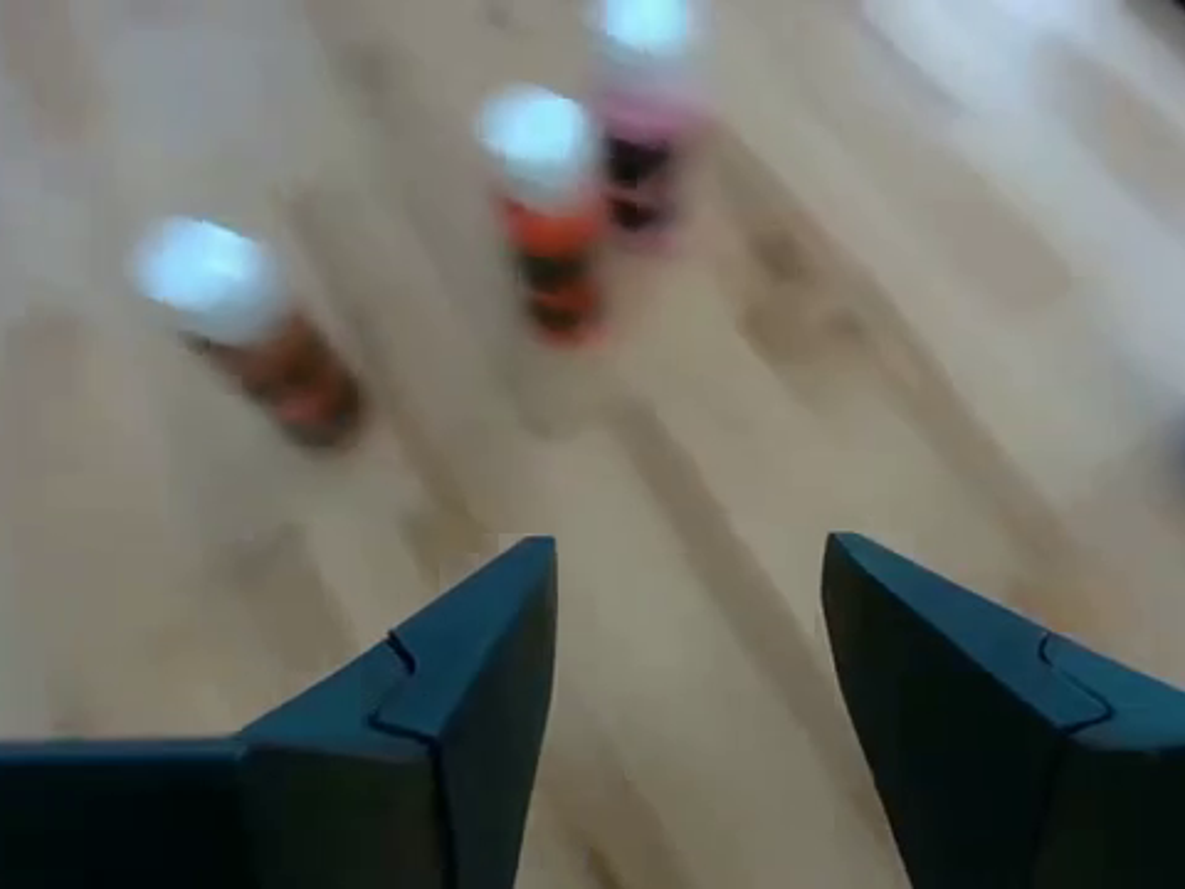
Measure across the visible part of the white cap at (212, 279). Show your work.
Real size: about 2.9 cm
Edge pixels: (188, 333), (233, 234)
Apparent size = sqrt((233 - 188)^2 + (333 - 234)^2) = 109 px
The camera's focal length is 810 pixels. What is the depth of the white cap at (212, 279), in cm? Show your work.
Depth = focal length * real size / apparent size = 810 * 2.9 / 109 = 21.6 cm
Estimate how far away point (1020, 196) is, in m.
0.33
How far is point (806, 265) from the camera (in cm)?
32.2
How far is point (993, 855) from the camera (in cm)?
6.8
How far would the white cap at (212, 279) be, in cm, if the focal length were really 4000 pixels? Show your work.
Depth = focal length * real size / apparent size = 4000 * 2.9 / 109 = 106.4 cm
